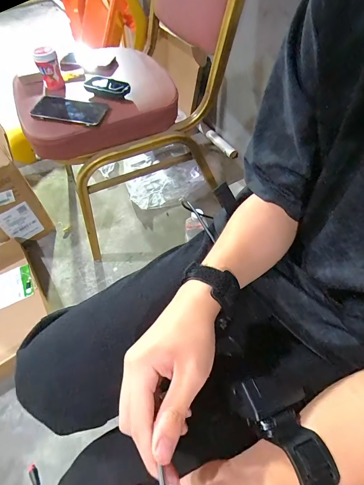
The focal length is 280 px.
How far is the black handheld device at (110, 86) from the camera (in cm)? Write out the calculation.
Edge pixels: (84, 83), (130, 91)
Real size ~ 10.9 cm
Size in the image = sqrt((130 - 84)**2 + (91 - 83)**2) = 47 px
Depth = focal length * real size / size in the image = 280 * 10.9 / 47 = 64.9 cm
